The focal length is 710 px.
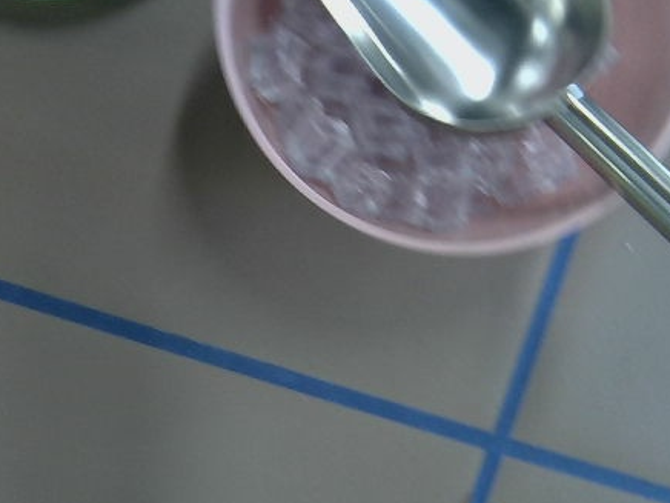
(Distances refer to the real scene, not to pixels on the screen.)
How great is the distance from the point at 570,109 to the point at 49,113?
0.813ft

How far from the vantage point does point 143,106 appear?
1.196ft

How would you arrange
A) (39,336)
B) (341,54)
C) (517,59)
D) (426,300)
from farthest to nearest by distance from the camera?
(426,300) > (39,336) > (341,54) > (517,59)

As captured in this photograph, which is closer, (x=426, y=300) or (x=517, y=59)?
(x=517, y=59)

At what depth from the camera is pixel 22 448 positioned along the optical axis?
35.1cm

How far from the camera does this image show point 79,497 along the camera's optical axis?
1.164 ft

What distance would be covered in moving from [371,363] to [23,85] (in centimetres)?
23.0

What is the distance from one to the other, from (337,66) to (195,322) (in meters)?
0.147

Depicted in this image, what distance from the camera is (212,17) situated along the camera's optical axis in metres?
0.372

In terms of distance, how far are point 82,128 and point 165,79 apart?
0.163 ft

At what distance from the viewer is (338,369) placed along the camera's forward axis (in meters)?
0.377

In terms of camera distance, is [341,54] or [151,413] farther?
[151,413]

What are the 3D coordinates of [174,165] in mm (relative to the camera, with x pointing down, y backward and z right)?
(-45, -366, -83)

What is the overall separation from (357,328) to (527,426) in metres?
0.109

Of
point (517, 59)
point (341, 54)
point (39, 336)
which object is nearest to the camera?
point (517, 59)

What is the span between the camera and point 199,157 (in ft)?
1.207

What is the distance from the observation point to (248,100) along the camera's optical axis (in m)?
0.294

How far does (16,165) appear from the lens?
0.354 m

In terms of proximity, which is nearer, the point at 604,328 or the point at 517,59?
the point at 517,59

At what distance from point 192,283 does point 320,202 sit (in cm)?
10.9

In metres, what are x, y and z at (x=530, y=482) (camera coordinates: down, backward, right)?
(0.126, -0.392, 0.107)

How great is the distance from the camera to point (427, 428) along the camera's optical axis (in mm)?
383

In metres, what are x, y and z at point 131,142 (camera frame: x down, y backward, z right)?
(-0.056, -0.363, -0.105)
